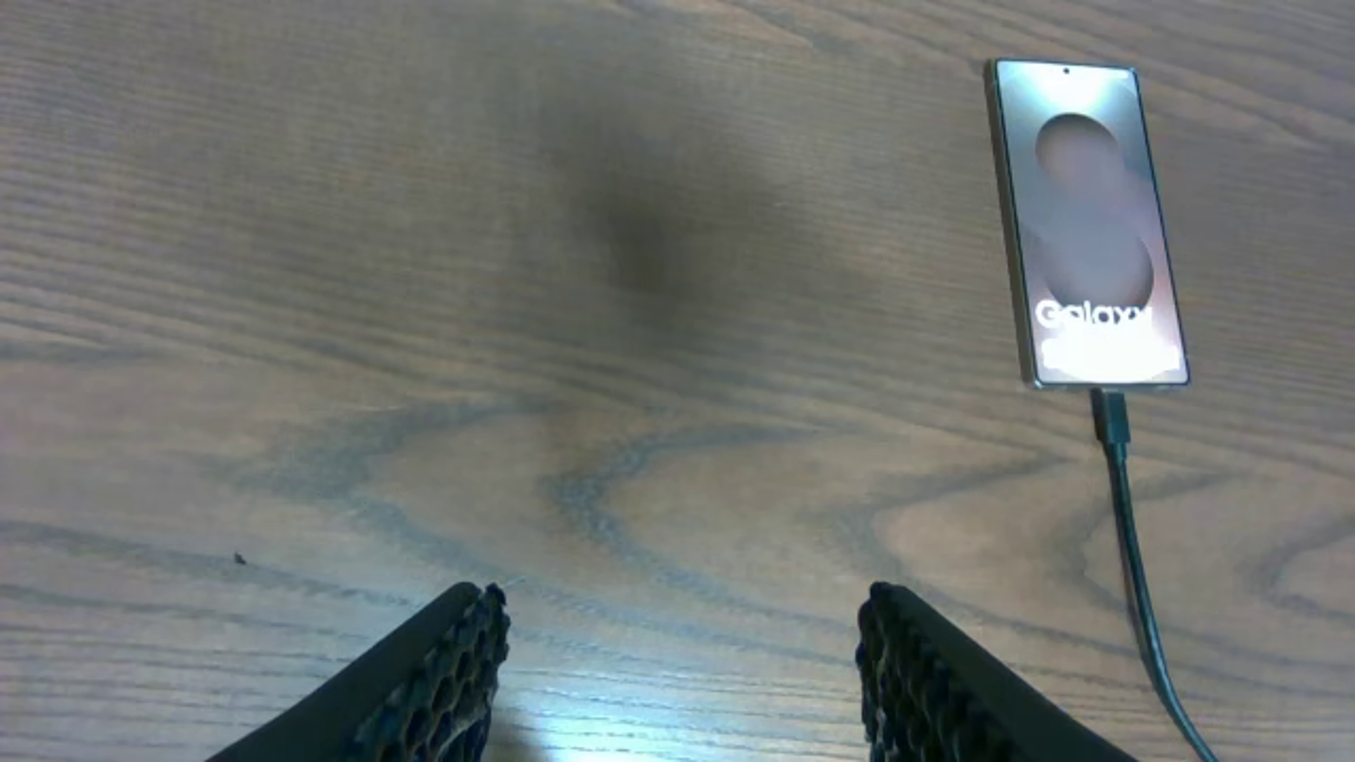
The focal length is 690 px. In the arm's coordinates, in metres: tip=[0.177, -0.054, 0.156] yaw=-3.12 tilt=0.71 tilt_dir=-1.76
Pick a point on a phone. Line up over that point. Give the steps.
Phone: pixel (1093, 288)
Where the gripper would land: (599, 574)
Error right in the image ≈ 0.215 m
Error up in the image ≈ 0.123 m
Image right, in the arm's axes = (cos(yaw), sin(yaw)) = (cos(-3.12), sin(-3.12)) = (-1.000, -0.022)
Image up, in the arm's axes = (-sin(yaw), cos(yaw)) = (0.022, -1.000)
Move = error right * image right + error up * image up = 0.215 * (-1.000, -0.022) + 0.123 * (0.022, -1.000) = (-0.212, -0.128) m
Goal = tip + move = (0.177, -0.054) + (-0.212, -0.128) = (-0.035, -0.182) m
Distance to move = sqrt((-0.212)^2 + (-0.128)^2) = 0.248 m
Lined up before the move (within 0.02 m)? 0.248 >= 0.02, so no
